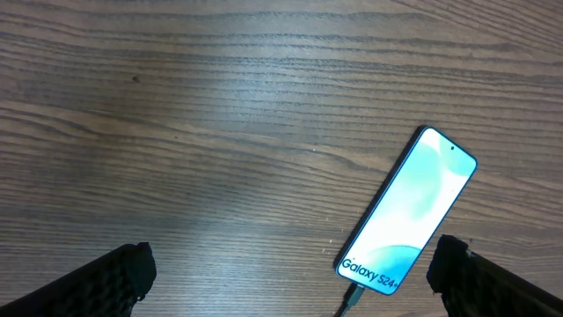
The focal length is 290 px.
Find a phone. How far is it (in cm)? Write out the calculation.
Location: (435, 167)
Edges: (358, 283), (451, 141)
Apparent size = sqrt((451 - 358)^2 + (283 - 141)^2) = 170 px
Actual size ≈ 15.5 cm
Depth = focal length * actual size / apparent size = 290 * 15.5 / 170 = 26.4 cm
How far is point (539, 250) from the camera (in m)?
0.334
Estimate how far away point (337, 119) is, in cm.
23.2
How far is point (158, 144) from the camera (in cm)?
20.4
